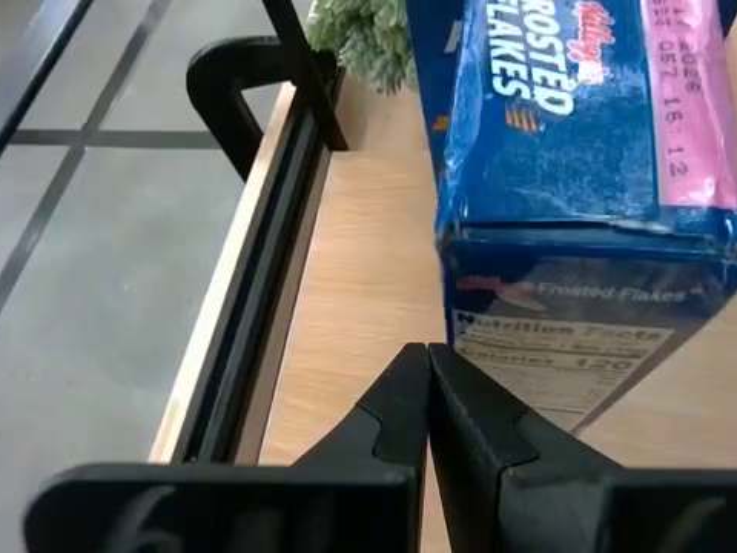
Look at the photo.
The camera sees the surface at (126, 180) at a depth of one hundred fifty-four centimetres.
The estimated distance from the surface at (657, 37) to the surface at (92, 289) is one hundred fifty-two centimetres.
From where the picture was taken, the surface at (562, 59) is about nine centimetres away.
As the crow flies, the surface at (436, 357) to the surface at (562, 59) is six centimetres.
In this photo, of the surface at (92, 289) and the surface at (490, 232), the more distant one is the surface at (92, 289).
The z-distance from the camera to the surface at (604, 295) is eight centimetres.
